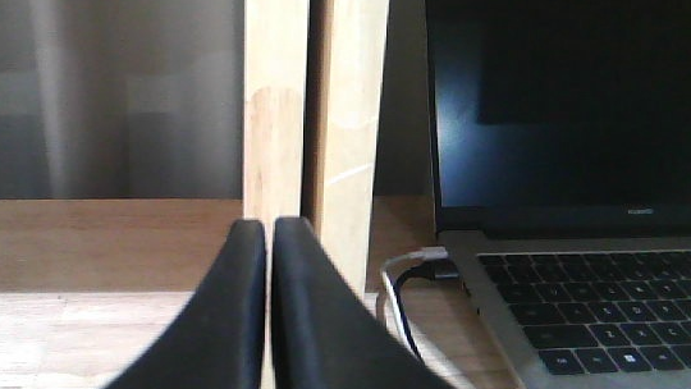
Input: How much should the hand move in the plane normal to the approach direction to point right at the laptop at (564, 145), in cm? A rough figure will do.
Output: The alignment correction needed for the laptop at (564, 145) in gripper coordinates is 22 cm right and 13 cm down.
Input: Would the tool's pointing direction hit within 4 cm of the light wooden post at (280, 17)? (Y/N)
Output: Y
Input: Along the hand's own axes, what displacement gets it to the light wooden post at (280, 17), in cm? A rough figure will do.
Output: It's 1 cm right, 2 cm up and 10 cm forward in the gripper's frame.
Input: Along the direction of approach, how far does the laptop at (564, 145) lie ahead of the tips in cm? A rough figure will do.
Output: Close to 31 cm.
